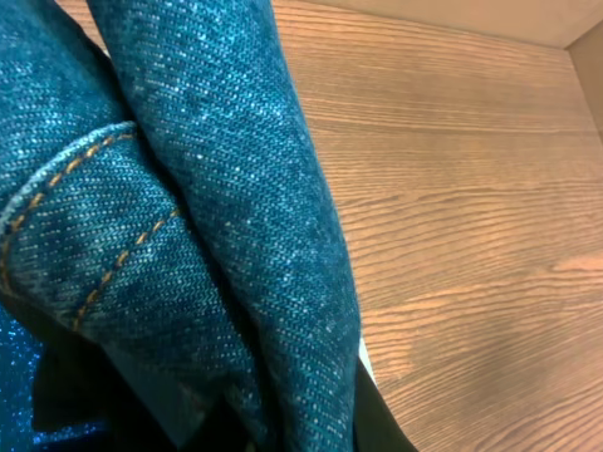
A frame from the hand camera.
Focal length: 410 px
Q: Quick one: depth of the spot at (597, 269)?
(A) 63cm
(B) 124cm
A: A
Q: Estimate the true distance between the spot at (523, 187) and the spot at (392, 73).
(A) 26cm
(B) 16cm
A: A
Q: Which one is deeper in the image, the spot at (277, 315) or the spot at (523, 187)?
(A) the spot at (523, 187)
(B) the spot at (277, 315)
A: A
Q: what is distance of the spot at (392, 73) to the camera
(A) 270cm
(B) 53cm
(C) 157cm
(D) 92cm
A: B
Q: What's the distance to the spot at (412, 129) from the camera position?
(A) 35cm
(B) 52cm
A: B
